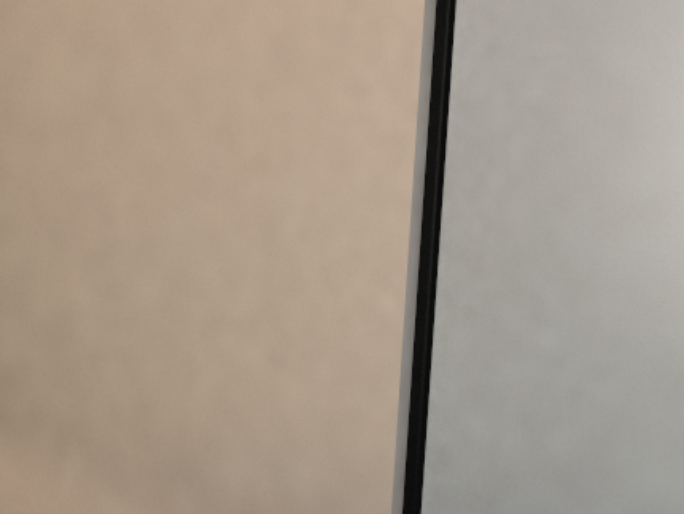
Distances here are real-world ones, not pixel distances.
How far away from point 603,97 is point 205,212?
73 centimetres

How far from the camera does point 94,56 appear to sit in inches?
102

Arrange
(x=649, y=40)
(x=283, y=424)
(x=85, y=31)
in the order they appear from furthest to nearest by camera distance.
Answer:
1. (x=85, y=31)
2. (x=283, y=424)
3. (x=649, y=40)

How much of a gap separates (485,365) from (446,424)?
126mm

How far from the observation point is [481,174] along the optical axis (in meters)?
2.28

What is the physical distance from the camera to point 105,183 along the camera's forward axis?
8.50 feet

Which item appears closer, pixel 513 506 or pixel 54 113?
pixel 513 506

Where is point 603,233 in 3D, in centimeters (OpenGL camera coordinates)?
(41, 4, -218)

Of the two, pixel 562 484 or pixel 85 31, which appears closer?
pixel 562 484

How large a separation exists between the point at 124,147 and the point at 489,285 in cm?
74

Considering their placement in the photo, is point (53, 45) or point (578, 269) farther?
point (53, 45)

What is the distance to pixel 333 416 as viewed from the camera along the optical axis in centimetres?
237

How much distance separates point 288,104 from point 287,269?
0.28 meters

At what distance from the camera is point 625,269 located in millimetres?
2163

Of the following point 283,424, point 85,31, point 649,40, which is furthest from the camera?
point 85,31

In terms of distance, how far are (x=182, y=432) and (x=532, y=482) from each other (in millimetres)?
663

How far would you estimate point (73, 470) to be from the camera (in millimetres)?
2663

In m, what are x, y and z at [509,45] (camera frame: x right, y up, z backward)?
(0.27, 0.33, -2.24)

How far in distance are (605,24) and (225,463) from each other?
1.00m

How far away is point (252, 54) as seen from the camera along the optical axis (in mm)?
2422

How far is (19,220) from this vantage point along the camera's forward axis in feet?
8.86

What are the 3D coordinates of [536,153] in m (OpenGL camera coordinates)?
(0.31, 0.16, -2.23)

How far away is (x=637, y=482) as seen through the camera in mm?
2165
